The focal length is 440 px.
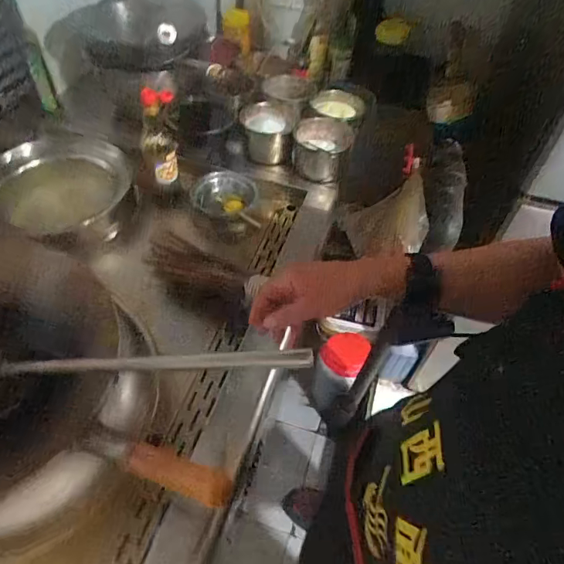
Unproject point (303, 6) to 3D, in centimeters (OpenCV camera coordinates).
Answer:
(5.4, -69.7, 111.2)

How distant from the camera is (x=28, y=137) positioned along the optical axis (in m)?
1.029

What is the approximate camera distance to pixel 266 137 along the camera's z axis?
94.2cm

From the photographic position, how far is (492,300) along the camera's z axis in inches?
19.18

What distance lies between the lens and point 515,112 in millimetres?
663

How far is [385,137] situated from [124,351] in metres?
0.775

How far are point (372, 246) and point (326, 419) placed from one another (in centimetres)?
62.2

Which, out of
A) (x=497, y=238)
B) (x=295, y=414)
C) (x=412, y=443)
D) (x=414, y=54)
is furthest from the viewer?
(x=295, y=414)

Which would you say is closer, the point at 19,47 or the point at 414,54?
the point at 19,47

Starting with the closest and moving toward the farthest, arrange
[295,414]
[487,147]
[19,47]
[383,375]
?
[487,147]
[19,47]
[383,375]
[295,414]

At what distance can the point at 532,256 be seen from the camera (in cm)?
46.5

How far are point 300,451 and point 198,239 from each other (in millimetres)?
784

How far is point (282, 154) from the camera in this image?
0.969 meters

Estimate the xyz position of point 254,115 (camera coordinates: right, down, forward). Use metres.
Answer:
(-0.063, -0.383, 1.010)

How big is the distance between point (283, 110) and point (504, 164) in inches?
19.87

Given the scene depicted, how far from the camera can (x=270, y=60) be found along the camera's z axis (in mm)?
1127

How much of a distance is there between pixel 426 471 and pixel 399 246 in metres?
0.681

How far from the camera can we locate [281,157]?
0.977 metres

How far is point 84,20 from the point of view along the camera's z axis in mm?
937

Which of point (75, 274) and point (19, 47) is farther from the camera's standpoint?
point (19, 47)

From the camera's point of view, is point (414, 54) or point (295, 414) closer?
point (414, 54)

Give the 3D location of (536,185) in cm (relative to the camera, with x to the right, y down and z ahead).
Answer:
(42.7, -16.3, 73.7)

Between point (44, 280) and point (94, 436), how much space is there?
327 millimetres
